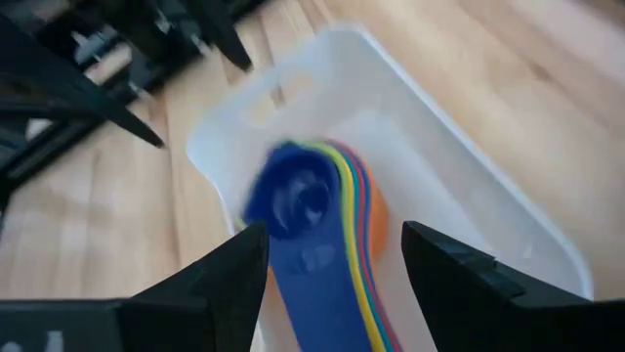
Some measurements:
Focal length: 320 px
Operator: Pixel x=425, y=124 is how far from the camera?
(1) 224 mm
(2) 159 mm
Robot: (1)
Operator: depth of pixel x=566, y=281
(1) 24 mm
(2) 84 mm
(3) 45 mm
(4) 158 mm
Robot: (4)
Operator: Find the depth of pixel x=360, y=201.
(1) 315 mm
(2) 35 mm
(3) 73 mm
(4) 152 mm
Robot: (4)
